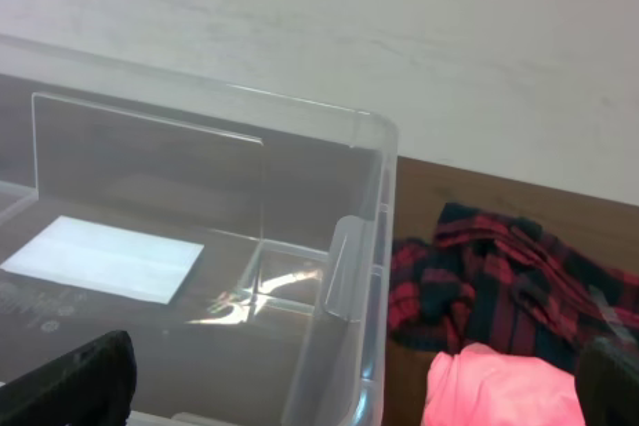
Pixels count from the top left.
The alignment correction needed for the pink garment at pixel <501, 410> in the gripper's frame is three inches right and five inches down.
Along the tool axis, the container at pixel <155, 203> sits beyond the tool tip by eleven inches.
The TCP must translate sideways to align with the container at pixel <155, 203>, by seven inches left.
